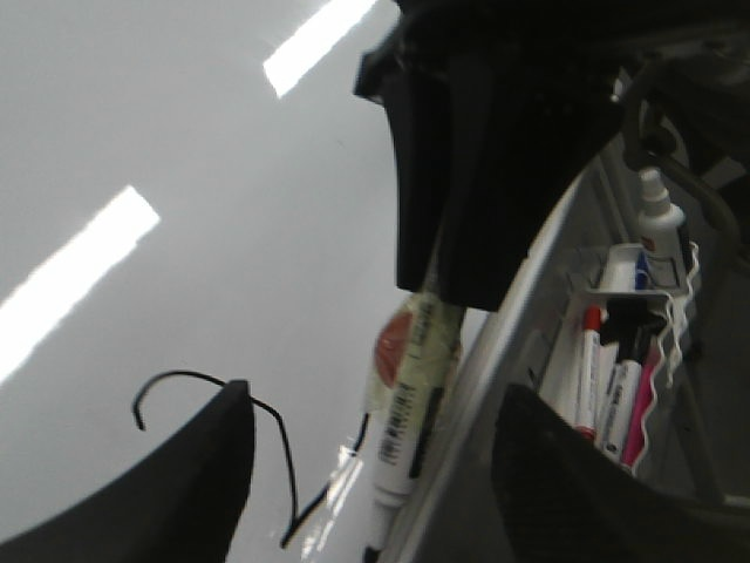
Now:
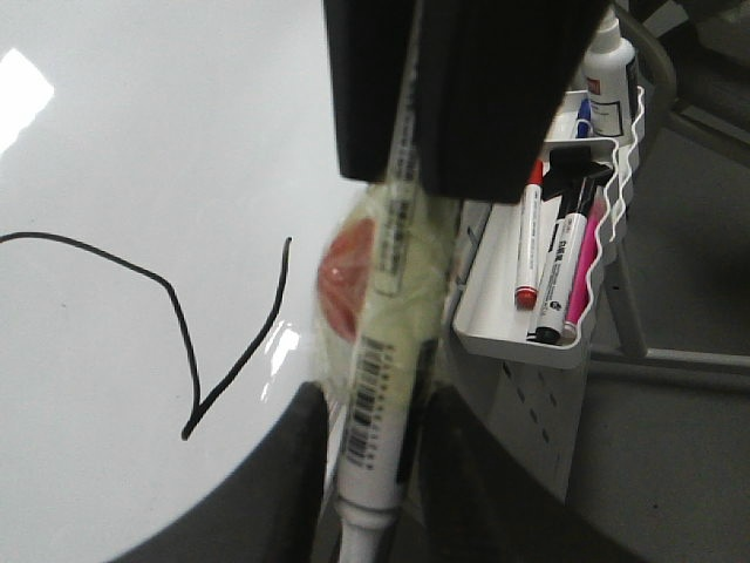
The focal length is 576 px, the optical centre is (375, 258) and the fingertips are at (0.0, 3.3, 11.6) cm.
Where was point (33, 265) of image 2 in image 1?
[183, 398]
